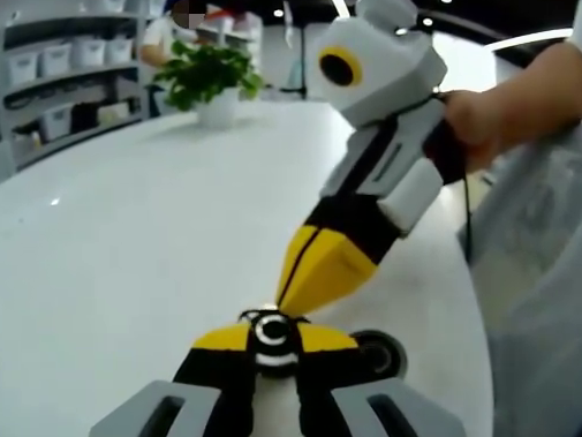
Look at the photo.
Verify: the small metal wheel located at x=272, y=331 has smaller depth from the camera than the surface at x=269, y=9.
Yes
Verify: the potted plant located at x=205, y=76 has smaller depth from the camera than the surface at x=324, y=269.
No
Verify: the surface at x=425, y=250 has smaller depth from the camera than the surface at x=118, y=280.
No
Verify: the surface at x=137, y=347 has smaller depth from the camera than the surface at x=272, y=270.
Yes
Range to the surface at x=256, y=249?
~21.2 cm
